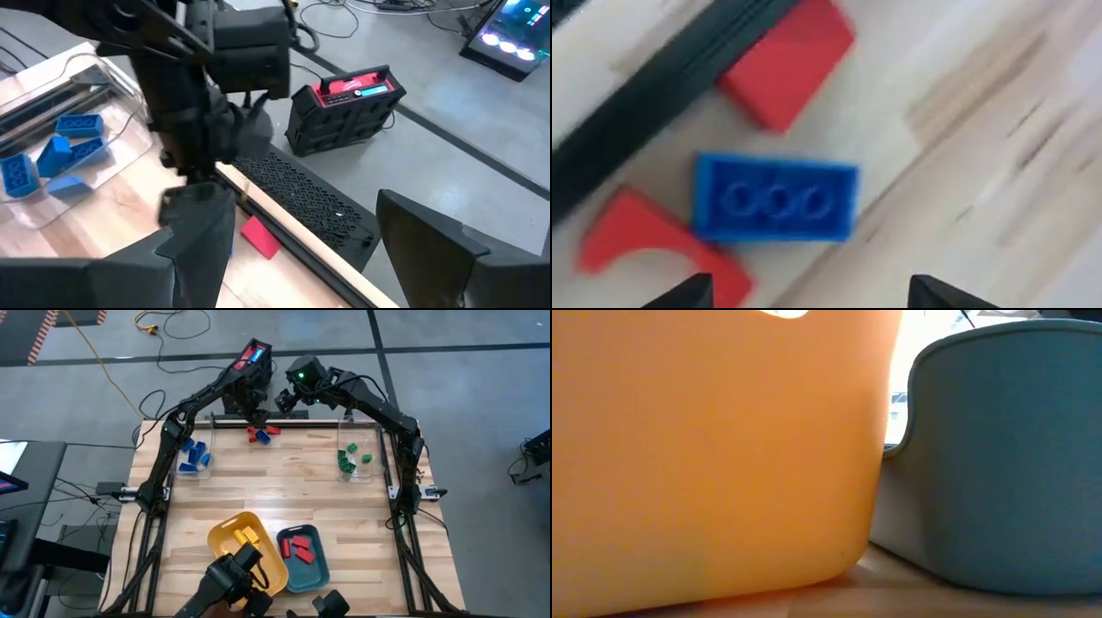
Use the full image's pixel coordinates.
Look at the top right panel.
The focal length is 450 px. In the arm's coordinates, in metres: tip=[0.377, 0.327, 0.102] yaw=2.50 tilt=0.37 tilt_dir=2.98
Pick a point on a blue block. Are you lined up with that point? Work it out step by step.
Blue block: at (776, 198)
Spot straight below the gripper: (744, 236)
Error right in the image ≈ 0.015 m
Error up in the image ≈ 0.012 m
Image right, in the arm's axes = (cos(yaw), sin(yaw)) = (cos(2.50), sin(2.50)) = (-0.801, 0.598)
Image up, in the arm's axes = (-sin(yaw), cos(yaw)) = (-0.598, -0.801)
Move = error right × image right + error up × image up = 0.015 × (-0.801, 0.598) + 0.012 × (-0.598, -0.801) = (-0.019, -0.001) m
New position = tip + move = (0.377, 0.327) + (-0.019, -0.001) = (0.358, 0.326) m
Length of the move = √((-0.019)² + (-0.001)²) = 0.019 m
Lined up (within 0.02 m)? 0.019 < 0.02, so yes
